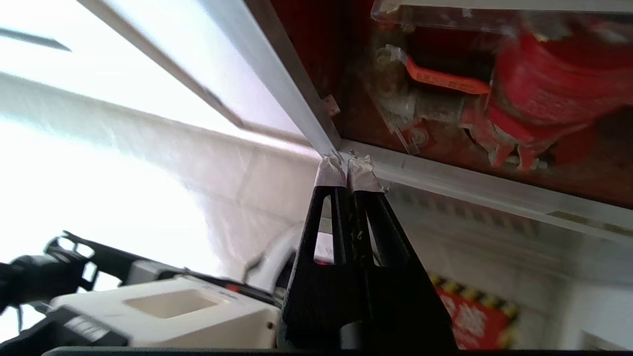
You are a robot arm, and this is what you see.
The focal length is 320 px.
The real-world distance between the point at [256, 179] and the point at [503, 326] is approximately 1.2 m.
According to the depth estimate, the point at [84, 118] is 2.0 m from the camera.
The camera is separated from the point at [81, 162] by 2.0 m.
